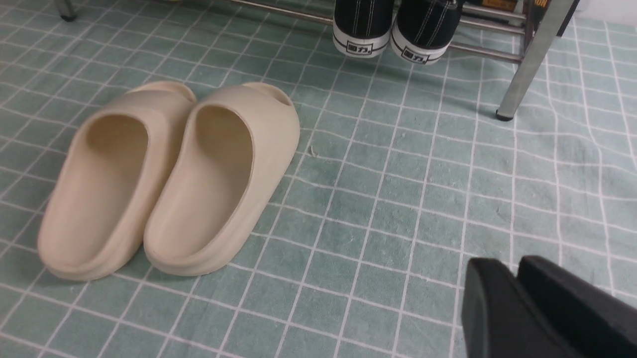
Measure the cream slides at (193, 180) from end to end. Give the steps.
Actual span ≈ 21.6 cm
Endpoints: (58, 180), (278, 180)
Span in pixels = 278 - 58 = 220 px
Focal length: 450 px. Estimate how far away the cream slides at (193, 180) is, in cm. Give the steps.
Distance = focal length · actual span / span in pixels = 450 · 21.6 / 220 = 44.2 cm
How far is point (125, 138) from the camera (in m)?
0.491
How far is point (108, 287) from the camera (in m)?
0.421
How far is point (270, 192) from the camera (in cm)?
47.8
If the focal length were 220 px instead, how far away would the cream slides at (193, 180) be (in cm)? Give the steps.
Distance = focal length · actual span / span in pixels = 220 · 21.6 / 220 = 21.6 cm
